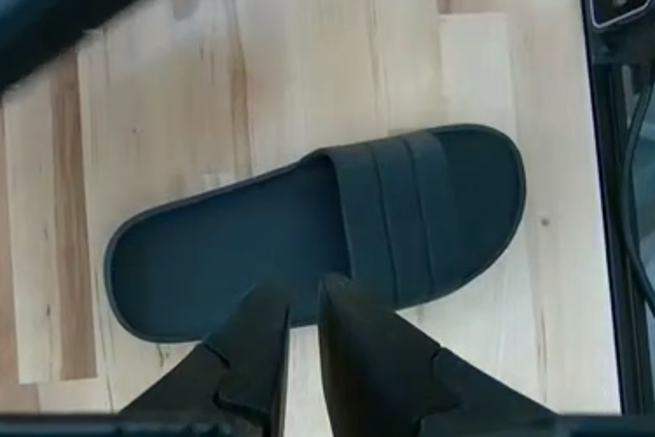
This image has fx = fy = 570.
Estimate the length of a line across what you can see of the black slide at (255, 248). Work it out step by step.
Real span ≈ 23.7 cm
Opposite edges: (108, 276), (525, 198)
Span in the image = √((525 − 108)² + (276 − 198)²) = 424 px
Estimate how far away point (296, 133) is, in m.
0.343
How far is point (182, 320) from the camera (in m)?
0.306
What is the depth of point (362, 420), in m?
0.076
